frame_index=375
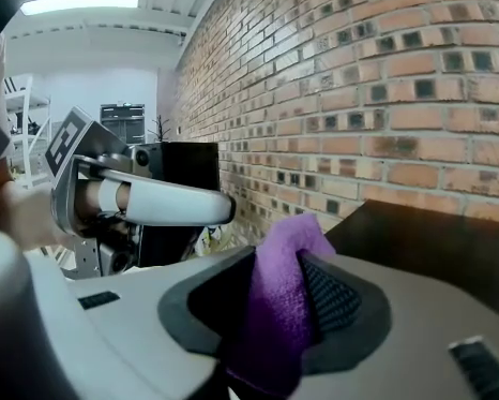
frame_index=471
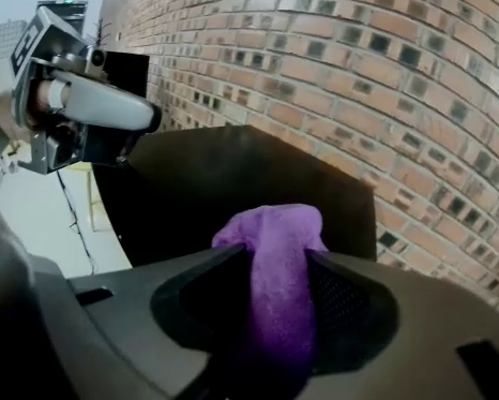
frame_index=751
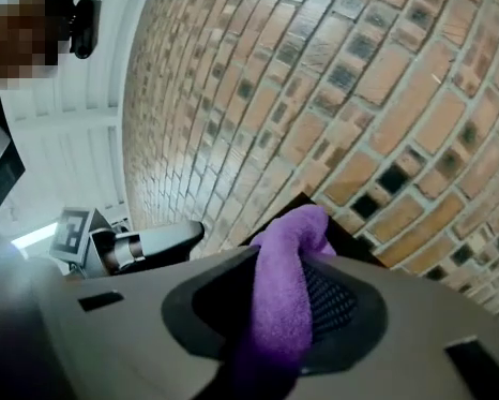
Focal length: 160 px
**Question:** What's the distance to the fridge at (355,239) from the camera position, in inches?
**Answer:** 11.3

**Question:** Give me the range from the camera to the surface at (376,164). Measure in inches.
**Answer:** 8.8

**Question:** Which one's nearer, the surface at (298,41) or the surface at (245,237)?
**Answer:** surface at (298,41)

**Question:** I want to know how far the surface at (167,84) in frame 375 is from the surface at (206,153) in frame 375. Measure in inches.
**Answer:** 115.1

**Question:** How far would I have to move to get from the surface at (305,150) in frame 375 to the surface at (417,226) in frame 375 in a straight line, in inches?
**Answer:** 14.4

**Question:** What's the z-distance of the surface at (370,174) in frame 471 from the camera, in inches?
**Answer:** 12.6

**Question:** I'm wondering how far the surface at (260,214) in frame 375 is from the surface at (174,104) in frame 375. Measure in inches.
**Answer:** 92.8

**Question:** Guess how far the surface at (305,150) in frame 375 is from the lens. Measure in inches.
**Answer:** 18.5

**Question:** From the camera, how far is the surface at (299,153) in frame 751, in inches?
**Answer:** 12.1

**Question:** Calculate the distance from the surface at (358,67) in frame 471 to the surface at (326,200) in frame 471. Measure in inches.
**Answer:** 12.0

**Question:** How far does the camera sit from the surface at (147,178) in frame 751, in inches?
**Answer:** 38.9

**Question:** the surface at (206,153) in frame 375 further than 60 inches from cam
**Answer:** Nope.

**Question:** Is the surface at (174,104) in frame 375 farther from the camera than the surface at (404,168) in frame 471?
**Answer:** Yep.

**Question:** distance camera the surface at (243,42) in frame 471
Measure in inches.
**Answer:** 14.0

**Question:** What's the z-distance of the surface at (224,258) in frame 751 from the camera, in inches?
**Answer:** 3.8

